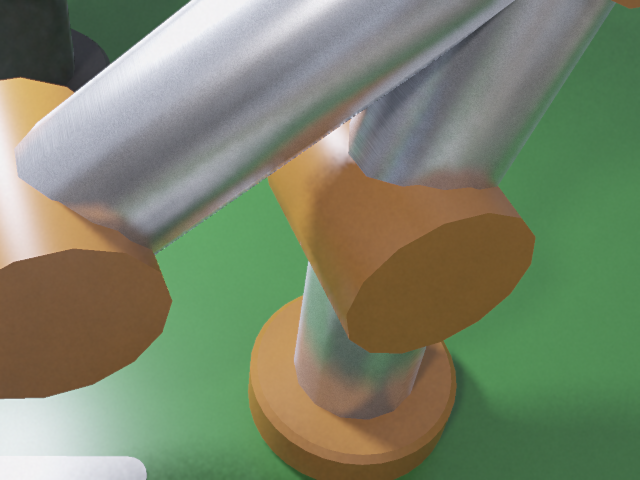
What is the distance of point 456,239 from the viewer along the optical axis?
14.78 inches

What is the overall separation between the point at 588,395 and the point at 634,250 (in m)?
0.145

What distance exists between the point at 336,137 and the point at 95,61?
0.360 metres

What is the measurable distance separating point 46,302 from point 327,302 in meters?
0.151

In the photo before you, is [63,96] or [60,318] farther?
[63,96]

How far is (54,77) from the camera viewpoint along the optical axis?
2.164 feet

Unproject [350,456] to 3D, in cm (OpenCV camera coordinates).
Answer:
(1.7, 12.1, 49.5)

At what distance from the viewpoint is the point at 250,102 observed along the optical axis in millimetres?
322

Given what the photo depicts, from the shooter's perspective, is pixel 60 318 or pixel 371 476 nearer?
pixel 60 318

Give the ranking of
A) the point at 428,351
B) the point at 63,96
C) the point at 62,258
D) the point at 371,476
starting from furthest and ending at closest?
the point at 428,351 > the point at 371,476 > the point at 63,96 > the point at 62,258

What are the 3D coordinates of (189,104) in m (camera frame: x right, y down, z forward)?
(-0.048, -0.050, 0.324)

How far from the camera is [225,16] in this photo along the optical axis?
31.9cm

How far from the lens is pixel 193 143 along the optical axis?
0.329 m

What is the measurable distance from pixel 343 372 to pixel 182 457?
4.62 inches

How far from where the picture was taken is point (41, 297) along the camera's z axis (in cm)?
34.2

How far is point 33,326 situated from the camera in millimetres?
352

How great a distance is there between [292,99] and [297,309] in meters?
0.253

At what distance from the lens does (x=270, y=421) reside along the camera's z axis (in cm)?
50.8

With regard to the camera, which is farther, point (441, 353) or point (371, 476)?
point (441, 353)

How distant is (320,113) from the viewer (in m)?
0.330

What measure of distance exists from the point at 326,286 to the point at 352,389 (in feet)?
0.332

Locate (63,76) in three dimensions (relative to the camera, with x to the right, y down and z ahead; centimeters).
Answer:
(-19.3, -12.3, 66.8)

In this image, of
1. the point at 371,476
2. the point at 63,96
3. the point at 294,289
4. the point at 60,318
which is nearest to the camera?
the point at 60,318
